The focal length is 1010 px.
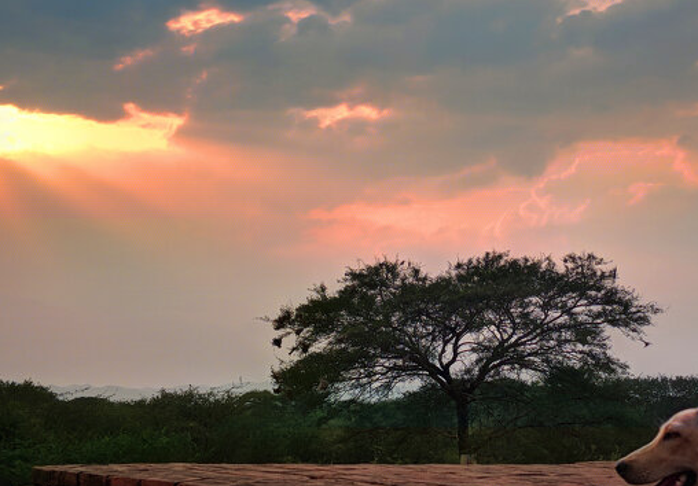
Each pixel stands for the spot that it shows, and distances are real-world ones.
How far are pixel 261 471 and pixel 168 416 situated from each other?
11841 mm

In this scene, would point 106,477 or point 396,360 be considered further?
point 396,360

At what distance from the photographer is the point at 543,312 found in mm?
19486

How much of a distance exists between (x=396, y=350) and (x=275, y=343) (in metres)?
2.91

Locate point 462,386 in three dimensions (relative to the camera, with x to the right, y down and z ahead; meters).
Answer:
(2.19, 2.72, 19.42)

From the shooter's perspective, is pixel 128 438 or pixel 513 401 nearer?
pixel 128 438

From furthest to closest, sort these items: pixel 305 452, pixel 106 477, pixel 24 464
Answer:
1. pixel 305 452
2. pixel 24 464
3. pixel 106 477

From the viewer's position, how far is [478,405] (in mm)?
19765

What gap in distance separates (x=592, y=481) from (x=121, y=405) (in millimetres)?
14770

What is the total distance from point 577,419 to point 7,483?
32.2 feet

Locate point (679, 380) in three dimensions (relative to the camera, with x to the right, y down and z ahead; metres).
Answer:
(8.05, 3.39, 24.14)

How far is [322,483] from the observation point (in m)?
6.52

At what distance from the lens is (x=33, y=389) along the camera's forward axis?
2103cm

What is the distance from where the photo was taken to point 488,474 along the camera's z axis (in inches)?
311

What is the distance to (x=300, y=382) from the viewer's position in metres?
19.9

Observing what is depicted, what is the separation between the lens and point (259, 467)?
8.72m

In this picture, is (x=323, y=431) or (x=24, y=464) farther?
(x=323, y=431)

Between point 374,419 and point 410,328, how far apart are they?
6.60ft

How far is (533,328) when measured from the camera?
19.4 meters

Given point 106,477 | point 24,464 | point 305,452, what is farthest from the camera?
point 305,452

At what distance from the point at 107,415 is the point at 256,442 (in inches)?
118

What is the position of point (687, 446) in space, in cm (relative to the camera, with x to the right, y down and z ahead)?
(88, 53, 258)

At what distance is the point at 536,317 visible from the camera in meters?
19.5
